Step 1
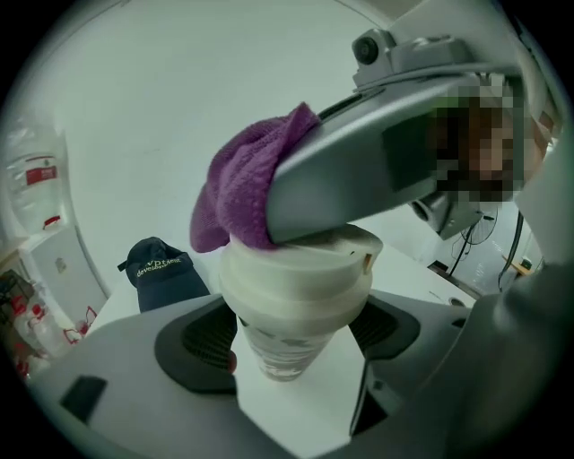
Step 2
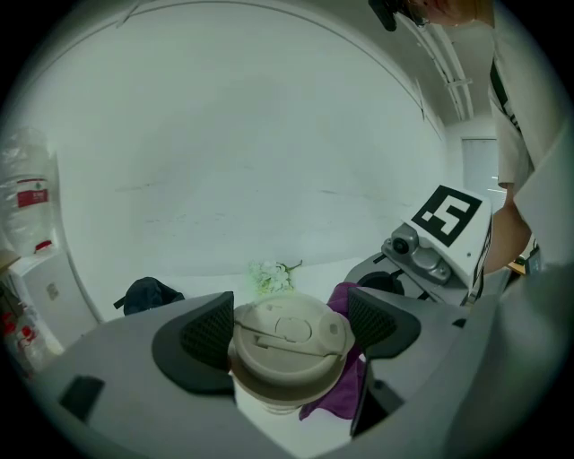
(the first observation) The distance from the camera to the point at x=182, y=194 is 38.5cm.
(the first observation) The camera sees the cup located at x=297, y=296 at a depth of 5.6cm.
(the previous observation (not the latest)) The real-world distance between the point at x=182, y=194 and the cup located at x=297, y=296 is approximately 51.0cm.
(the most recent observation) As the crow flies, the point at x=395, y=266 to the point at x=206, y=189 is 50.5cm.
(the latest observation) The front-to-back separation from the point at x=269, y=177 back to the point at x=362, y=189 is 15.1cm.
